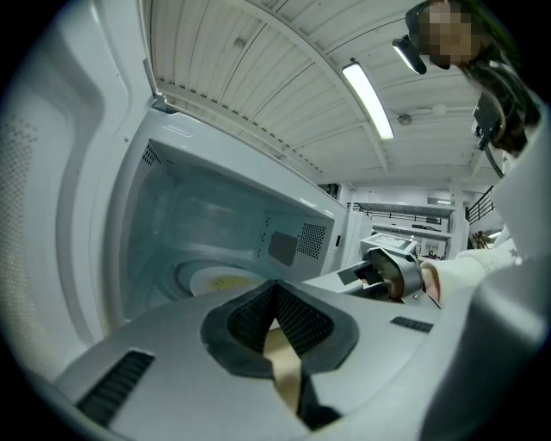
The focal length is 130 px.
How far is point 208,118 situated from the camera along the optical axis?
2579mm

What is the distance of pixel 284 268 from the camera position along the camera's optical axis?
12.21 inches

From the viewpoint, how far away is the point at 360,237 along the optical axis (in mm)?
237

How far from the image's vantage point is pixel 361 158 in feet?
8.72

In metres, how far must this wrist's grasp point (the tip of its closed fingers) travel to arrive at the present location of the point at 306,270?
0.17

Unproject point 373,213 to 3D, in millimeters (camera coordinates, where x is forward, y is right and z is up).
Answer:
(2735, 2366, 151)

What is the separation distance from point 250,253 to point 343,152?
333.5 centimetres

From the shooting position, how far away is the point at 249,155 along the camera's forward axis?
4.78 inches

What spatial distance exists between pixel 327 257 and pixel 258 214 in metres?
0.26

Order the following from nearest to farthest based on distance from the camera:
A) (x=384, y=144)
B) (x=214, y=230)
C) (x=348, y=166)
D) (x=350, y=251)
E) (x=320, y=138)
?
(x=350, y=251) < (x=214, y=230) < (x=384, y=144) < (x=320, y=138) < (x=348, y=166)

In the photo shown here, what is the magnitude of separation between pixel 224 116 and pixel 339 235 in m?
3.30

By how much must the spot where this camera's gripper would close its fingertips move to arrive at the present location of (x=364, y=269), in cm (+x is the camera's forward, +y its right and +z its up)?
(1.5, 9.2, -0.3)

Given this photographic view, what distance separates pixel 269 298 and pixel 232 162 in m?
0.12

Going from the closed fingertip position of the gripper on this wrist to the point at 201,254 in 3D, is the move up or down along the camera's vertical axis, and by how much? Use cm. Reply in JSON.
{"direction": "down", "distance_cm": 4.3}

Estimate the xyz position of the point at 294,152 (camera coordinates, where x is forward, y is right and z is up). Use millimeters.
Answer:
(3457, 515, 1931)

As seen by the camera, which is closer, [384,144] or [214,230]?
[214,230]

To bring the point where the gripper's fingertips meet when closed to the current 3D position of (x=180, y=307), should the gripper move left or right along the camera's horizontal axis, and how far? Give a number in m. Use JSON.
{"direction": "left", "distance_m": 0.062}

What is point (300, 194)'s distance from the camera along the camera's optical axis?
0.17 m

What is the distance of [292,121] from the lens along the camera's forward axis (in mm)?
2322

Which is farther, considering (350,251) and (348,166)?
(348,166)

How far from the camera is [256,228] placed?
1.404 ft

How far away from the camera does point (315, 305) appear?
6.6 cm

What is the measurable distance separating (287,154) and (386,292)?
381.7 centimetres

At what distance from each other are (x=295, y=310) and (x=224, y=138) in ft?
0.51

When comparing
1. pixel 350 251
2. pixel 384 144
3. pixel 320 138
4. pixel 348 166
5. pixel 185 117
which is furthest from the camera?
pixel 348 166

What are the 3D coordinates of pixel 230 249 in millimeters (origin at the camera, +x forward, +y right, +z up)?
(386, -142, -93)

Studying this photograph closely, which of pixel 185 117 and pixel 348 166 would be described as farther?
pixel 348 166
